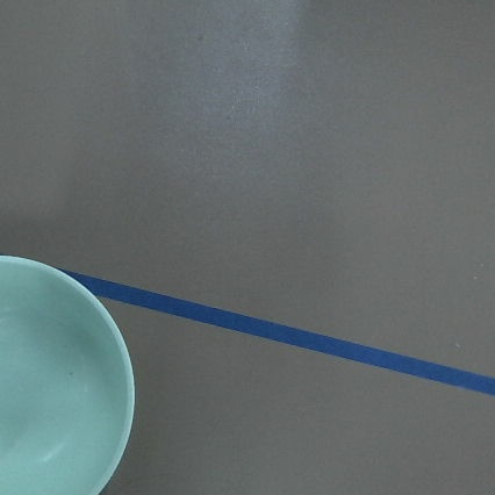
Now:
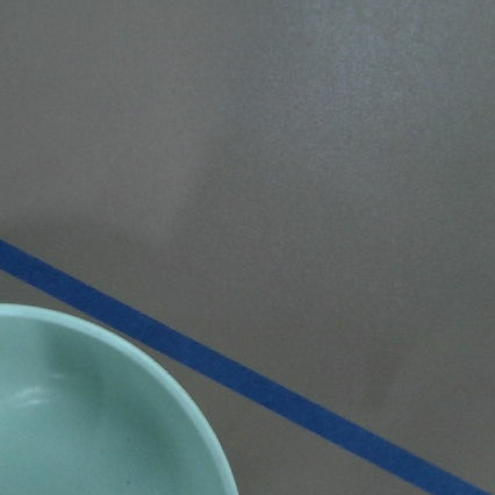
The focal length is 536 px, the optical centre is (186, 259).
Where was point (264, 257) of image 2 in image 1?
[127, 216]
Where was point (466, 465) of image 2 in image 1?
[278, 313]
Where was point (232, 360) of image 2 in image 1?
[122, 284]
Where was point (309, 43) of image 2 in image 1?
[125, 84]
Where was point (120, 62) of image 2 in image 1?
[11, 118]
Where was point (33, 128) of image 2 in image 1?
out of view
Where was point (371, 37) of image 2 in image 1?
[161, 74]
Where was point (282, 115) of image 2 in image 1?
[119, 130]
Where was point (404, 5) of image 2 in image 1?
[176, 51]
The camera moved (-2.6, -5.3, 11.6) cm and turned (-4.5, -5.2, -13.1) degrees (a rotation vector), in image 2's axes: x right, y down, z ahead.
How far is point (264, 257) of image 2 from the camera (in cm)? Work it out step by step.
In image 1: (127, 216)
Lens distortion: small
Corrected for the turn = (127, 216) rotated by (4.5, 5.2, 13.1) degrees = (191, 167)
Disparity in y = 167 − 257 = -90 px
Pixels from centre = 167 − 259 = -92 px
Depth = (focal length × move down − pixels from centre × move ahead) ÷ disparity = (536 × (-5.3) − (-92) × 11.6) ÷ (-90) = (-2840.8 − (-1067.2)) ÷ (-90) = -1773.6 ÷ (-90) = 19.7 cm
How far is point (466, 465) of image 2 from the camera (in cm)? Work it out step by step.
In image 1: (278, 313)
Lens distortion: small
Corrected for the turn = (278, 313) rotated by (4.5, 5.2, 13.1) degrees = (318, 297)
Disparity in y = 297 − 465 = -168 px
Pixels from centre = 297 − 259 = 38 px
Depth = (focal length × move down − pixels from centre × move ahead) ÷ disparity = (536 × (-5.3) − 38 × 11.6) ÷ (-168) = (-2840.8 − 440.8) ÷ (-168) = -3281.6 ÷ (-168) = 19.5 cm
